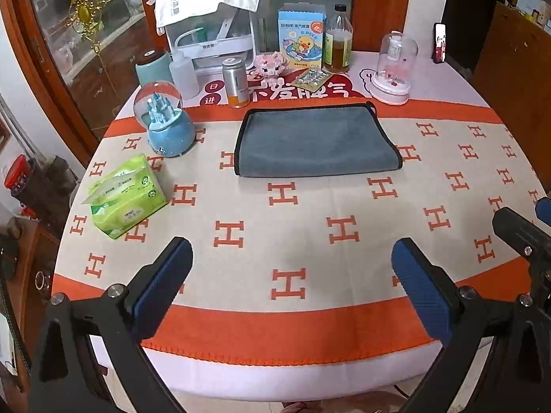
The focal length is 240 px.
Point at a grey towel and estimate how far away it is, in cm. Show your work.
Pixel: (317, 141)
Edges: (235, 145), (387, 135)
Span in pixels = √((387 - 235)² + (145 - 135)²) = 152 px
Actual span ≈ 29.7 cm
Distance from the camera = focal length × actual span / span in pixels = 240 × 29.7 / 152 = 46.9 cm
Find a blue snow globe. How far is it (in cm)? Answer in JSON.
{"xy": [169, 125], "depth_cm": 41.1}
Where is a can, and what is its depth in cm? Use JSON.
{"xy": [236, 82], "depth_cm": 49.7}
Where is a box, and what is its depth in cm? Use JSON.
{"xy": [301, 35], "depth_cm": 58.0}
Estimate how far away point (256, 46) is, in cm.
60.1
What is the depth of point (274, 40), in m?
0.749
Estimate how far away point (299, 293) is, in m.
0.300
